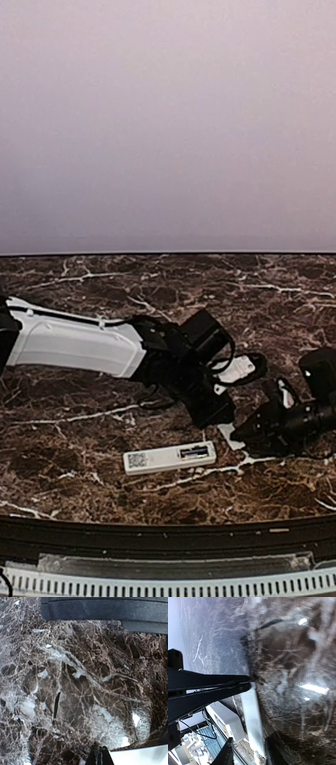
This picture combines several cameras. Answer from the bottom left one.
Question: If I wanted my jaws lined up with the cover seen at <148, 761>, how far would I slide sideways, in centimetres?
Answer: Probably 3.4 cm right.

